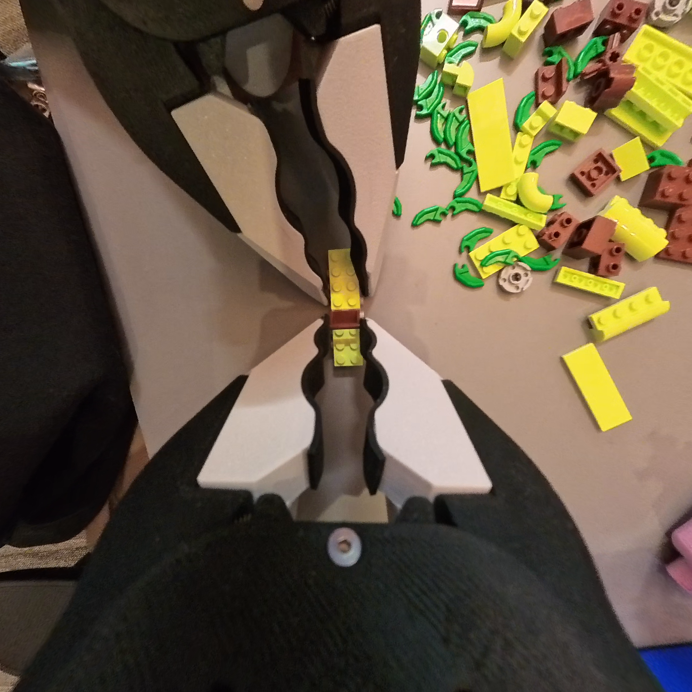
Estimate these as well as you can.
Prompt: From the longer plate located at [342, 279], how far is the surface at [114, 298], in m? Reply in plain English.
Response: The straight-line distance between the longer plate located at [342, 279] and the surface at [114, 298] is 0.147 m.

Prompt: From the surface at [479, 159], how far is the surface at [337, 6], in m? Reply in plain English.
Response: The straight-line distance between the surface at [479, 159] and the surface at [337, 6] is 0.098 m.

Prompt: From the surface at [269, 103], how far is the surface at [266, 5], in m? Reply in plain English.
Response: The straight-line distance between the surface at [269, 103] and the surface at [266, 5] is 0.100 m.

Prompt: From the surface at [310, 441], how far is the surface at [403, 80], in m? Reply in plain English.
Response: The straight-line distance between the surface at [310, 441] and the surface at [403, 80] is 0.118 m.

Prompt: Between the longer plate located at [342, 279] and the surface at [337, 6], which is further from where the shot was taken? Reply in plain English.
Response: Looking at the surface at [337, 6] and the longer plate located at [342, 279], the one further back is the longer plate located at [342, 279].

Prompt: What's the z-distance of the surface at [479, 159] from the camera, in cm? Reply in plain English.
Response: Looking through the camera, the surface at [479, 159] is about 15.0 cm away.

